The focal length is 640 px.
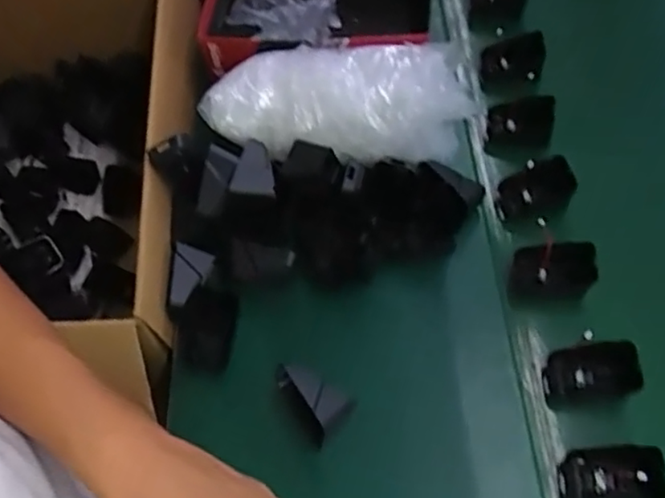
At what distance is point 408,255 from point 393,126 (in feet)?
0.400

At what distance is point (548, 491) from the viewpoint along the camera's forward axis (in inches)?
19.56

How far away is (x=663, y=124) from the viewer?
4.217 feet

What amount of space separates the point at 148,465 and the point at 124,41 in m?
0.737

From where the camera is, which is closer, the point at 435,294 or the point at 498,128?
the point at 435,294

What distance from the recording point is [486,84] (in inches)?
29.31

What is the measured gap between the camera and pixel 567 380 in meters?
0.539

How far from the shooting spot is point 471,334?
56.6 cm

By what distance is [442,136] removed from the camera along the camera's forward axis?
61.8 centimetres

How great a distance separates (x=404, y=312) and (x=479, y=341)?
7.0cm

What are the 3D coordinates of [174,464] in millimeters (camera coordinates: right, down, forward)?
(-69, 95, 280)

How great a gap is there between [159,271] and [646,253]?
1.303m

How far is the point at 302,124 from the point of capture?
0.589 metres

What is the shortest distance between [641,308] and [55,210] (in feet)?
4.519

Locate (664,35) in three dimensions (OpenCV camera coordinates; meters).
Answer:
(0.582, -0.374, 1.116)

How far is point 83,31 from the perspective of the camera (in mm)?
867

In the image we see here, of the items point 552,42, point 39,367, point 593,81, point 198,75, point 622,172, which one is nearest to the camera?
point 39,367

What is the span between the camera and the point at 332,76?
1.893ft

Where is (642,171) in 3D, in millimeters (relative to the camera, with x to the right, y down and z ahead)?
(666, -167, 1370)

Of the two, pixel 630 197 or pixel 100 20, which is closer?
pixel 100 20

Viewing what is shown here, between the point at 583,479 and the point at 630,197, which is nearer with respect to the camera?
the point at 583,479

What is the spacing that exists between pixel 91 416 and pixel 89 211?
64.1 centimetres

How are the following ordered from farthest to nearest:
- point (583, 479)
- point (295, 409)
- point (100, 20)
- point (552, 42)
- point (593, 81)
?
point (593, 81)
point (552, 42)
point (100, 20)
point (295, 409)
point (583, 479)
